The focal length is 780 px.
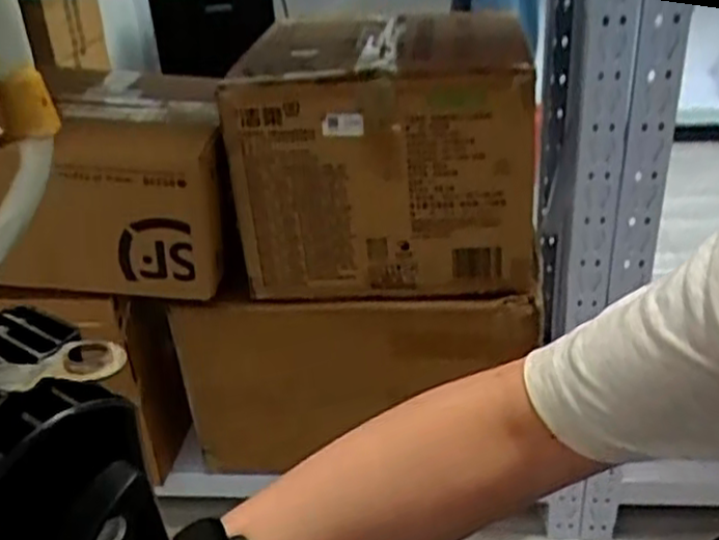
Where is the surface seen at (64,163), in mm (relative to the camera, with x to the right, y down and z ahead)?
(-340, -123, 906)

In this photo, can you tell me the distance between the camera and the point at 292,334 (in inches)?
42.00

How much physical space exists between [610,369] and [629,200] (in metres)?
0.647

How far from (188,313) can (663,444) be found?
71.7cm

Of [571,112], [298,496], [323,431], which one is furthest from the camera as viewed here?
[571,112]

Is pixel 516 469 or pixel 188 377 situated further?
pixel 188 377

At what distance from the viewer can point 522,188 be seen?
3.225 ft

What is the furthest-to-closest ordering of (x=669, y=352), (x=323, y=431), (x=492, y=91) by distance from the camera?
(x=323, y=431)
(x=492, y=91)
(x=669, y=352)

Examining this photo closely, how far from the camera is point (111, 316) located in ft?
3.426

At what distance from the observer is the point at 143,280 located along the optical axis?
99.3cm

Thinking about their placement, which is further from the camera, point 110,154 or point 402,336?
point 402,336

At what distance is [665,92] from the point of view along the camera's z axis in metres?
0.891

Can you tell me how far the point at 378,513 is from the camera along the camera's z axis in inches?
16.03

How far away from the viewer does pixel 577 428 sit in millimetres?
380

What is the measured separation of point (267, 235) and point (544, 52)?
1.927ft

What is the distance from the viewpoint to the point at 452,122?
0.933 metres

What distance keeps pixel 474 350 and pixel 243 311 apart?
318 mm

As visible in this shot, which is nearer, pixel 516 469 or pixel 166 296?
pixel 516 469

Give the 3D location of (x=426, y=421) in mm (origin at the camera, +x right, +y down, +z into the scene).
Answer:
(36, 81, 417)

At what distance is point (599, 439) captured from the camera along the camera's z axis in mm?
374

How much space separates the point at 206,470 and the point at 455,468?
0.873m

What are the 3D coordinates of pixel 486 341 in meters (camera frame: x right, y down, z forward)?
(0.172, 0.097, 1.056)

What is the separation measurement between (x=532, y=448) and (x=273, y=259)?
0.667 m
